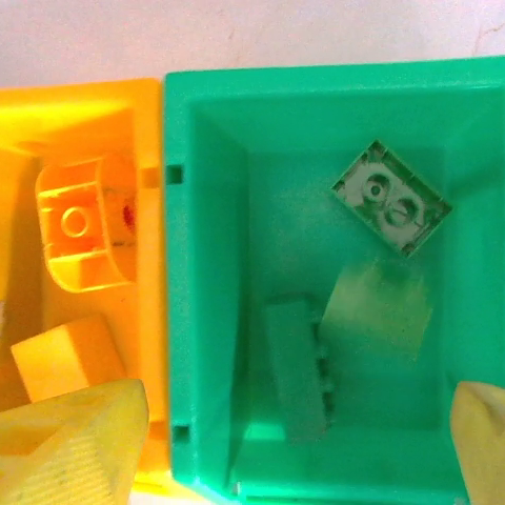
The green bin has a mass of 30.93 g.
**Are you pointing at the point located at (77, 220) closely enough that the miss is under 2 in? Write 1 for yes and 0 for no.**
0

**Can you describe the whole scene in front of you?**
Two open bins, one yellow-orange and one green, sit side by side on a pale surface. Each holds a few toy building blocks, some in colours close to that of their bin. Your yellow gripper fingers show at the lower left and right edges.

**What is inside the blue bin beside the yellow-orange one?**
That bin is green, not blue; it holds blocks.

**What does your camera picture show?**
It shows a view down into neighbouring plastic bins with toy blocks in them, with your gripper fingers at the edges.

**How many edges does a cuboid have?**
Twelve edges

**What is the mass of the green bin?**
The green bin has a mass of 30.93 g.

